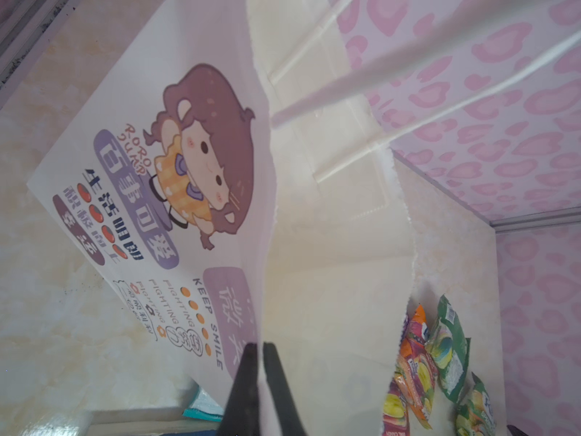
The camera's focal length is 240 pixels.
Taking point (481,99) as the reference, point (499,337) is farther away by 21.5 cm.
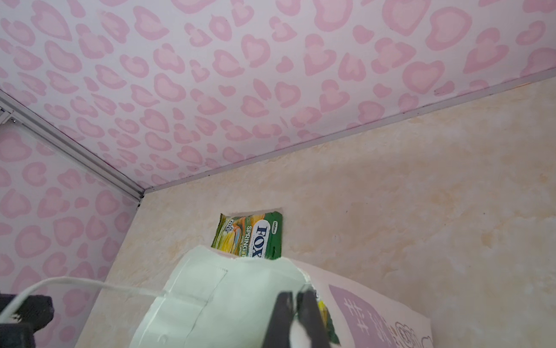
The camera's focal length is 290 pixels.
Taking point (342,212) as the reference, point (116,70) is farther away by 9.8 cm.
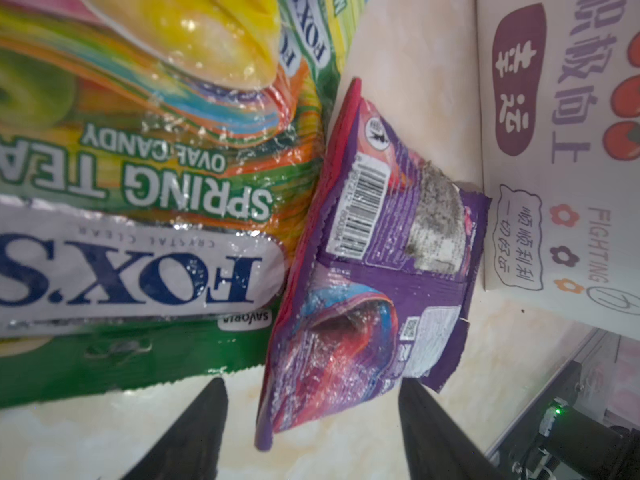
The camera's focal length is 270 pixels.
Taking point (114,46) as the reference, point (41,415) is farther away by 3.2 cm.
